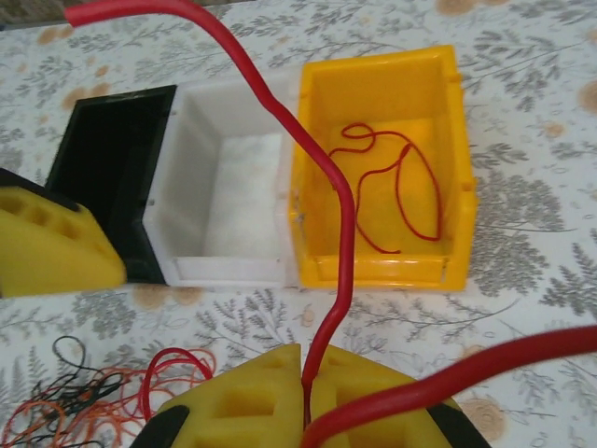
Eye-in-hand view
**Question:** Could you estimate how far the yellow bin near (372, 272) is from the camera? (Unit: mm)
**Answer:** 264 mm, roughly.

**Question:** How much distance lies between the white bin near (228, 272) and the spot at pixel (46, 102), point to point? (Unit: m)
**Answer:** Just about 0.434 m.

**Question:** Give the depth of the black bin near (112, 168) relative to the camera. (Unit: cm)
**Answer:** The black bin near (112, 168) sits about 39.5 cm away.

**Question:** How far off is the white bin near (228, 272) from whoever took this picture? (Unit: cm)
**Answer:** It's about 29.6 cm away.

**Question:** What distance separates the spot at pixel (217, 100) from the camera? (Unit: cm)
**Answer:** It's 34.2 cm away.

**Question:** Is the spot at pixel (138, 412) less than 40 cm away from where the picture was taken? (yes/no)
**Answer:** yes

